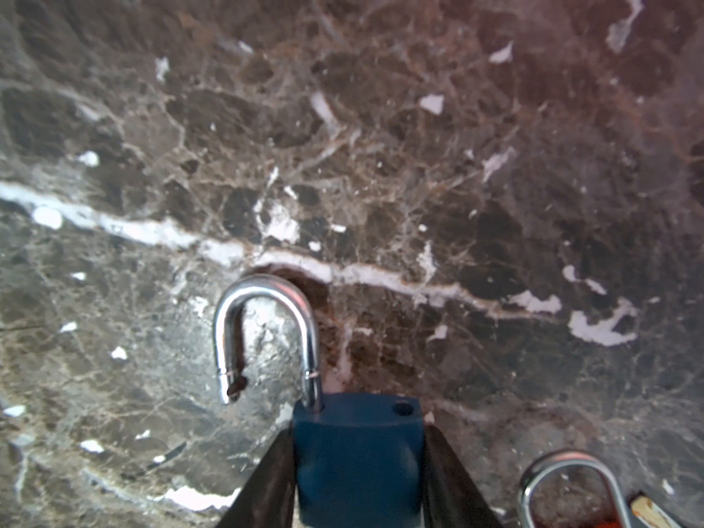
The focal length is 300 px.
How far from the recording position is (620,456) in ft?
0.307

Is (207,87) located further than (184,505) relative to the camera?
No

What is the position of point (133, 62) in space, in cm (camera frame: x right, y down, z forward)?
(-5.7, -4.9, 7.9)

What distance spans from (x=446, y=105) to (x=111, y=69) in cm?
8.8

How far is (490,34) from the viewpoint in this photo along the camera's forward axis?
76 mm

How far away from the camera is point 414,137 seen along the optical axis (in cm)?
8.0

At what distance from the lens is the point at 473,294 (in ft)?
0.284

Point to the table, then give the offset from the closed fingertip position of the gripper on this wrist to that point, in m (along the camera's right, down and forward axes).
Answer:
[531,159], offset (0.049, -0.080, -0.012)

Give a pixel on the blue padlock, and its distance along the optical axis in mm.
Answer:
(357, 475), 78 mm

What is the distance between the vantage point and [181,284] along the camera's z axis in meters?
0.088

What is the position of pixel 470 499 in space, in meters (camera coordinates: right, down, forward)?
(0.025, 0.047, 0.061)

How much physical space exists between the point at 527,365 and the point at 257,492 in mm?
81

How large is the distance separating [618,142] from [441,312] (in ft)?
0.209

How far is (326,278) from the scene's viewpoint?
0.087 metres

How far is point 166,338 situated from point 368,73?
92 millimetres

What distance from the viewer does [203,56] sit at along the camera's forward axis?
0.079 m

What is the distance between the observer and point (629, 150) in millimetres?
80

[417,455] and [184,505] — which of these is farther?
[184,505]
